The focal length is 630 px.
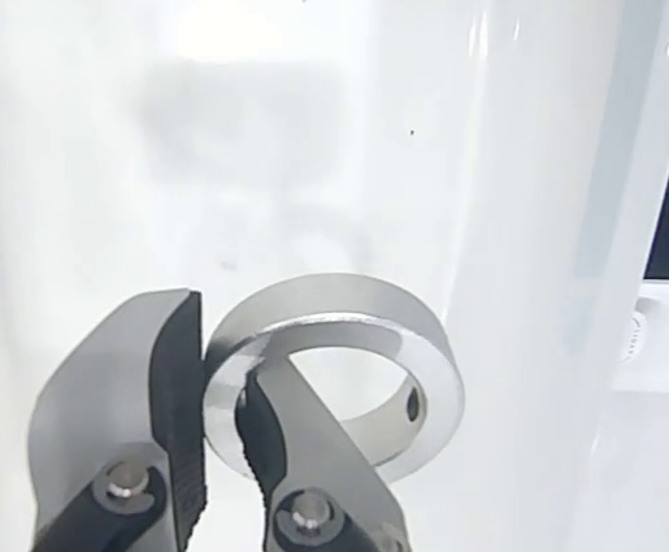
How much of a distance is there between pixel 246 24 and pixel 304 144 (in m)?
0.044

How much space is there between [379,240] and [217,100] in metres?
0.076

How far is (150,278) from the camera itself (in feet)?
0.758

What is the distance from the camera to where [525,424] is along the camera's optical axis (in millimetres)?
262

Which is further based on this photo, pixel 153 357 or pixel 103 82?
pixel 103 82

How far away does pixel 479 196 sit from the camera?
0.782 ft

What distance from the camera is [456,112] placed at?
0.754 feet

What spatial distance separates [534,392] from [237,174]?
5.61 inches

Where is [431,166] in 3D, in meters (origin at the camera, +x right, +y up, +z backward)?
(0.033, 0.038, -0.234)

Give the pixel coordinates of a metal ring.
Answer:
(329,301)

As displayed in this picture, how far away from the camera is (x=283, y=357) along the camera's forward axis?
4.91 inches

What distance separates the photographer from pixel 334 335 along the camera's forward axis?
0.395ft

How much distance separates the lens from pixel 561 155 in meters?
0.239

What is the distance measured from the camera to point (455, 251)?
243 mm

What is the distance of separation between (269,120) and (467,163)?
0.071 meters

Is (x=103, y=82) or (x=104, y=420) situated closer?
(x=104, y=420)

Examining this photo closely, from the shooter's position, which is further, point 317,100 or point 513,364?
point 513,364

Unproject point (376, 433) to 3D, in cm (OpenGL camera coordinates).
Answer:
(1.0, -3.6, -14.5)
